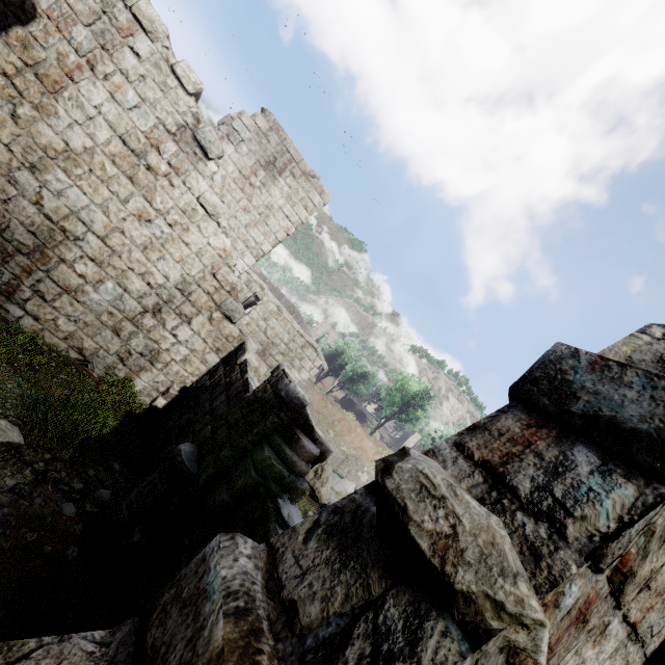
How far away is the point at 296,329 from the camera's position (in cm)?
1581

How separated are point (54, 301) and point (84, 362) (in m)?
1.64

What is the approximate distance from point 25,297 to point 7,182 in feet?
8.11

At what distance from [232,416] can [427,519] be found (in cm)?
531

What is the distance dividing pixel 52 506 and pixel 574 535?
6652mm

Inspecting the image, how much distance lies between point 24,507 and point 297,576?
551cm

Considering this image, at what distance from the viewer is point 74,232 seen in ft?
25.2

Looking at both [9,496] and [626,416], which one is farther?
[9,496]

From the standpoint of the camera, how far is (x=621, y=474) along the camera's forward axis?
4.56 feet

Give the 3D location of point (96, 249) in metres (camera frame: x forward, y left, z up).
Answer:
(7.93, 5.64, 1.97)

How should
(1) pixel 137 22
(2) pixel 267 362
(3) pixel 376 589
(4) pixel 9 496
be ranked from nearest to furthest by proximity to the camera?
(3) pixel 376 589
(4) pixel 9 496
(1) pixel 137 22
(2) pixel 267 362

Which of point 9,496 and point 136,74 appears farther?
point 136,74

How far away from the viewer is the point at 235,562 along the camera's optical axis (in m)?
1.32

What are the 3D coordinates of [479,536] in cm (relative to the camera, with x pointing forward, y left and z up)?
(116, -51, -71)

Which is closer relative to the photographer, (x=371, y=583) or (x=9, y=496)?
(x=371, y=583)

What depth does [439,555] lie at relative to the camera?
1130mm

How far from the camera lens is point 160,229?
833 centimetres

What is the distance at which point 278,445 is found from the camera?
4992mm

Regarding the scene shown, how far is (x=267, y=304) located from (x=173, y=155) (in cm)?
792

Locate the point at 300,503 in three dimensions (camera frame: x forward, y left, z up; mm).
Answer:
(12820, 1222, -6590)

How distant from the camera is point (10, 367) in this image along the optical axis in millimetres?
6586

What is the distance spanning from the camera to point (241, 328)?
9.81 m

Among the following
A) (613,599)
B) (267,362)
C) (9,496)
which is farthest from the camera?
(267,362)
